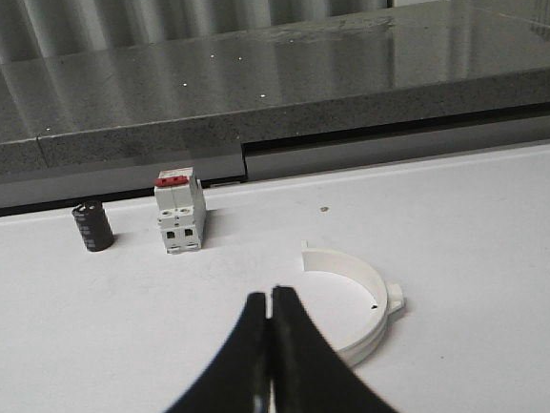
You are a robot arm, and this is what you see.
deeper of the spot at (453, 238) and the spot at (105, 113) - The spot at (105, 113)
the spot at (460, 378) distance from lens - 309 millimeters
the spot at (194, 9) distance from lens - 1009 millimeters
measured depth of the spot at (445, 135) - 585 millimeters
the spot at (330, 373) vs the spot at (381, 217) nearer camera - The spot at (330, 373)
